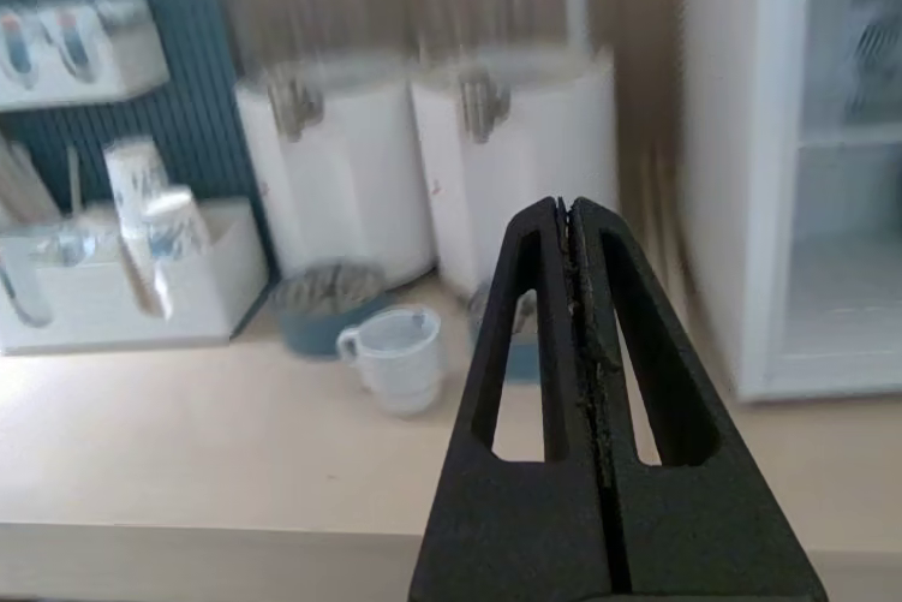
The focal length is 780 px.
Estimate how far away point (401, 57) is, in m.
0.830
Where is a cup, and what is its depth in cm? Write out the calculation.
Pixel: (388, 345)
Edges: (378, 314), (423, 410)
Apparent span = √((423 − 378)² + (410 − 314)²) = 106 px
True span ≈ 9.7 cm
Depth = focal length × true span ÷ apparent span = 780 × 9.7 ÷ 106 = 71.4 cm
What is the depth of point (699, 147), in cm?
73.3
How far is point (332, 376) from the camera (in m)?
0.765
